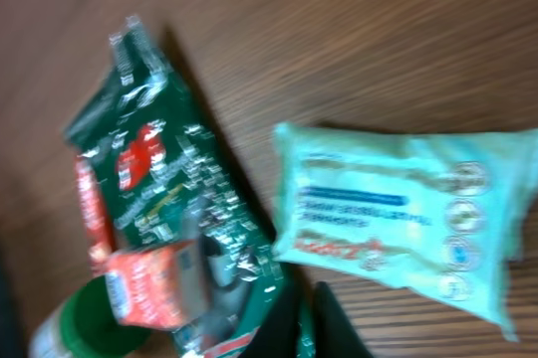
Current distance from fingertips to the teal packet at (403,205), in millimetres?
69
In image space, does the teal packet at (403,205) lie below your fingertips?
no
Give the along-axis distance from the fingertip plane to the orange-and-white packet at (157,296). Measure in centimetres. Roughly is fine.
9
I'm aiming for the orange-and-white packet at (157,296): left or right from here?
left
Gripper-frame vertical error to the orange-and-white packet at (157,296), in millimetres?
down: 89
